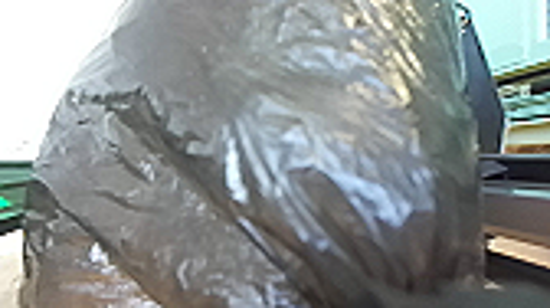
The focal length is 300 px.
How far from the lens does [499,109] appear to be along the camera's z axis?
61.2 centimetres

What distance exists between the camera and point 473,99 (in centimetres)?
58.2
